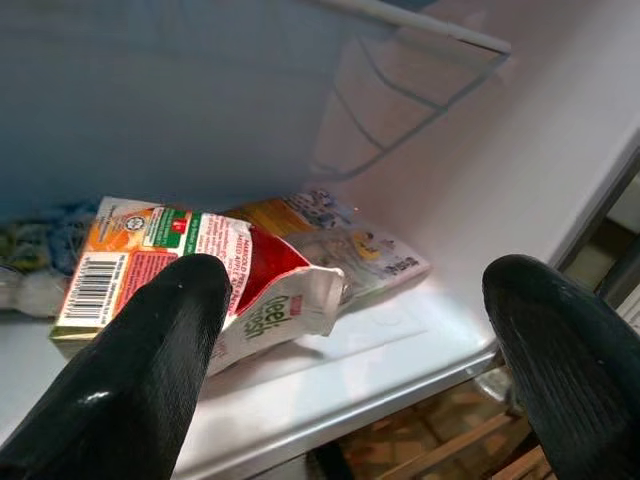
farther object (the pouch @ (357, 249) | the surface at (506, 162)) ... The pouch @ (357, 249)
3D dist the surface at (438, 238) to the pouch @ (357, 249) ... 68 mm
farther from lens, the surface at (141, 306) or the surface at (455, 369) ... The surface at (455, 369)
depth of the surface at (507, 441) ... 296 mm
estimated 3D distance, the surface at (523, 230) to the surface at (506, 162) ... 48 mm
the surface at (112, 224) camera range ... 195 mm
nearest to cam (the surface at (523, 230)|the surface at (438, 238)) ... The surface at (523, 230)
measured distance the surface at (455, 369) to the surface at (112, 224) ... 235 mm
